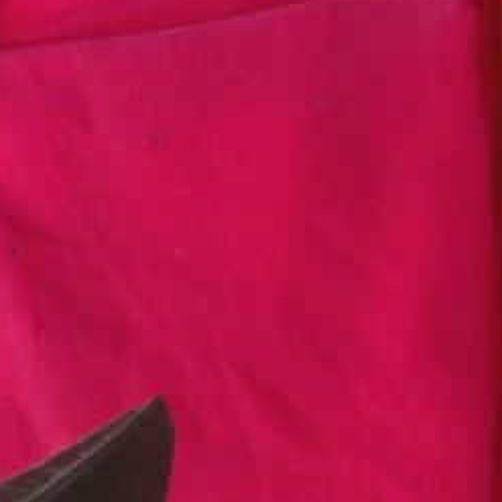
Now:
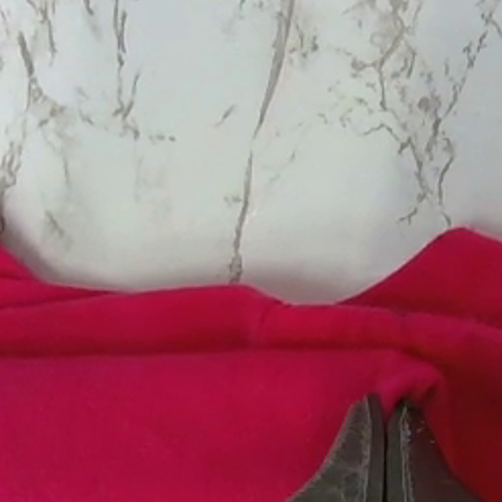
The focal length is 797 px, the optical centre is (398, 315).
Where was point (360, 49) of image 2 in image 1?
out of view
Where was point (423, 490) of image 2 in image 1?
on the gripper
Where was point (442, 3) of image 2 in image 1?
out of view
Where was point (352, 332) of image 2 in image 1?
out of view
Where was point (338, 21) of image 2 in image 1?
out of view
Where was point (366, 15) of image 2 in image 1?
out of view
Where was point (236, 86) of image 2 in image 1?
out of view
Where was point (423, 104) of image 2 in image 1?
out of view
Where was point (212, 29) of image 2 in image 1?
out of view
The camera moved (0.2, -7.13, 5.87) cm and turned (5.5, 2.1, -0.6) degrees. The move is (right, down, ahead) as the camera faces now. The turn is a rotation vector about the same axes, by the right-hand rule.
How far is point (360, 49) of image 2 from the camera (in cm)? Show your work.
Same point in image 1: out of view, so can't triangulate
Depth ≈ 16.7 cm
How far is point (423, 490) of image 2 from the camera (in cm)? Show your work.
Same point in image 1: it moves with the camera, so can't triangulate
Depth ≈ 10.0 cm
